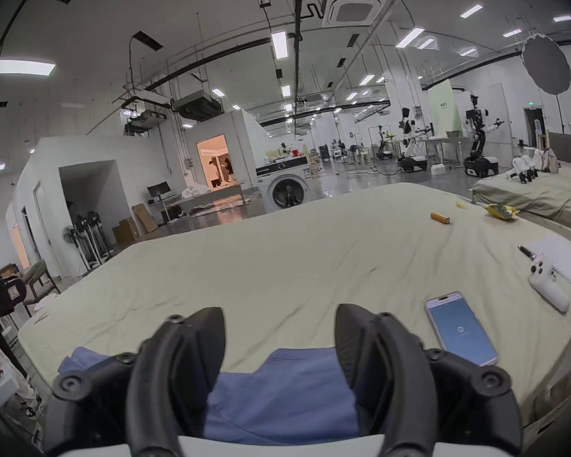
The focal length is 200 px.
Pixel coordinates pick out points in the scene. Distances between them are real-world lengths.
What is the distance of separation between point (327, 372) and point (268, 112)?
9849 mm

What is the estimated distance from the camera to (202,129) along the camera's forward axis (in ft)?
21.22

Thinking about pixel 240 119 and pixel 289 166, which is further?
pixel 240 119

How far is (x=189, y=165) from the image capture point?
666.3 centimetres

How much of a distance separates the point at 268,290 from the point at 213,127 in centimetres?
753.5

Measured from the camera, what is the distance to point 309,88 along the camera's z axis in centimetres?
792.1

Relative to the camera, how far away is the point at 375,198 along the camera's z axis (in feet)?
3.03

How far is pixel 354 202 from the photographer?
3.104ft

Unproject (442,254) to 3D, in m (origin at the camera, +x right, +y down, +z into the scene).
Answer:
(0.362, 0.064, 0.379)

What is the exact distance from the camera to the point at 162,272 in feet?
2.28

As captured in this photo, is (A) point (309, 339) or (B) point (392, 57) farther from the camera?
(B) point (392, 57)

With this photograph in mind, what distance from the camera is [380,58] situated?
4977mm

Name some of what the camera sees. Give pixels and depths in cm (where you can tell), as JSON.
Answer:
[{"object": "notepad", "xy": [564, 259]}, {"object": "blue shirt", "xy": [280, 401]}, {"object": "phone", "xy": [462, 326]}, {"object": "white controller", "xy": [549, 288]}, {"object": "orange tube", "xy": [440, 217], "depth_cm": 52.0}]

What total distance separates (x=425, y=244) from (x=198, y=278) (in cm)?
65.6

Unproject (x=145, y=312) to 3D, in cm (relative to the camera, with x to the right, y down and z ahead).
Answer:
(-38.6, 23.7, 44.9)

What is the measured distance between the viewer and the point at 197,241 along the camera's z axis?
1.00 meters

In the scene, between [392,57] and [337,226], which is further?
[392,57]

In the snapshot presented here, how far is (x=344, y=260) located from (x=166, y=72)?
8.13m
